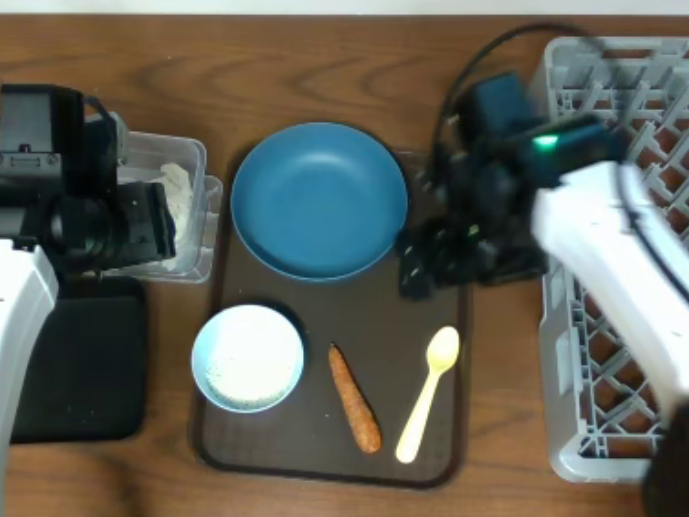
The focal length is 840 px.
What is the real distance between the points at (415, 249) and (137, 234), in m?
0.245
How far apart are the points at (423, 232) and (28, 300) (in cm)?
36.8
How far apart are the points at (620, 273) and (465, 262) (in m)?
0.231
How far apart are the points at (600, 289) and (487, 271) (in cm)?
19.5
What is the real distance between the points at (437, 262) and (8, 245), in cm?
36.9
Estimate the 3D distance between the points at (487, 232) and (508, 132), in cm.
9.1
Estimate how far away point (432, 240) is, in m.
0.735
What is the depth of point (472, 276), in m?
0.732
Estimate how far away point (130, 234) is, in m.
0.700
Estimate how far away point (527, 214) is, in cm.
58.9
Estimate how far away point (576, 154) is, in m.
0.565
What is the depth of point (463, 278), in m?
0.729
